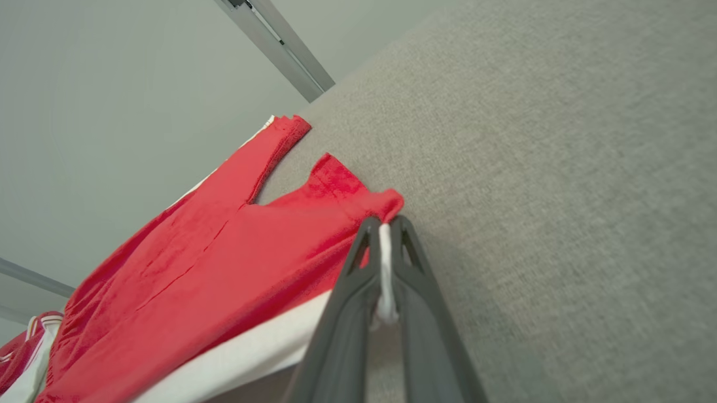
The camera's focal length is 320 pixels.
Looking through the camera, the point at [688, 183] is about 10.0 cm away.
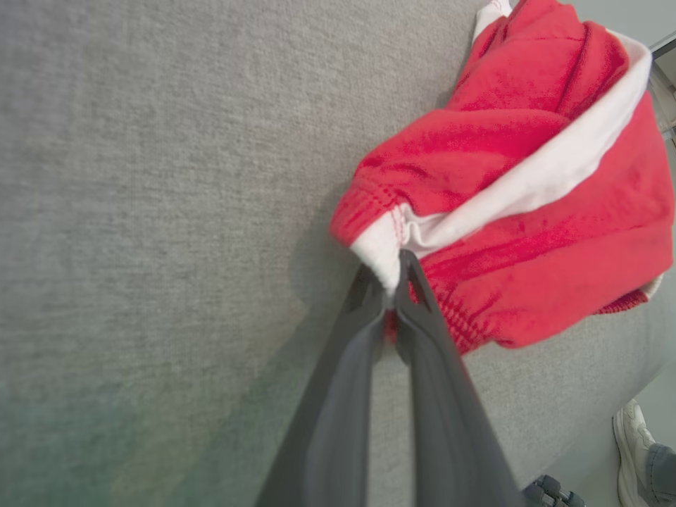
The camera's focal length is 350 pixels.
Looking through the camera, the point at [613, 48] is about 13.4 cm away.
